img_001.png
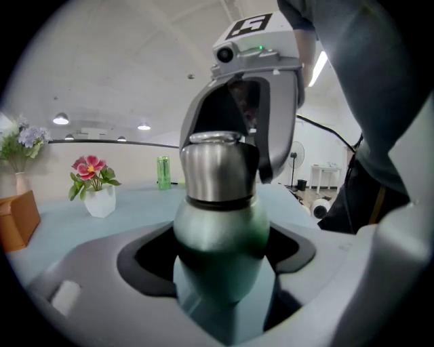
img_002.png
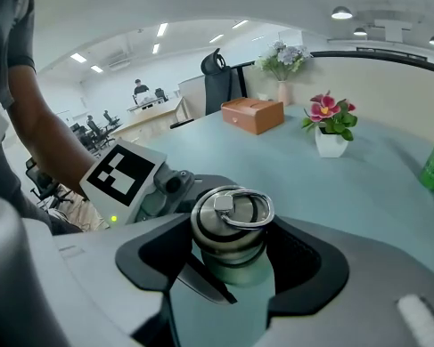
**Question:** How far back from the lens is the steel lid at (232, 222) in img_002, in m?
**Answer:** 0.08m

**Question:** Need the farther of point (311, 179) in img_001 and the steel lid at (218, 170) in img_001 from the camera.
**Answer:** point (311, 179) in img_001

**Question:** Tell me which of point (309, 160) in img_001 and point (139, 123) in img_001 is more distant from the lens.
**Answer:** point (139, 123) in img_001

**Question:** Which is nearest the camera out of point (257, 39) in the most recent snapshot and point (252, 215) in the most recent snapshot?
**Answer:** point (252, 215) in the most recent snapshot

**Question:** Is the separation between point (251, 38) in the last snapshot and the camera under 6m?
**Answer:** yep

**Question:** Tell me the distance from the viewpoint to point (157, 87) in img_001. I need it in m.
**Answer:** 2.37m

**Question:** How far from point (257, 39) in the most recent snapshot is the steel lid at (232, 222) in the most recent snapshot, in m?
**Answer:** 5.77m

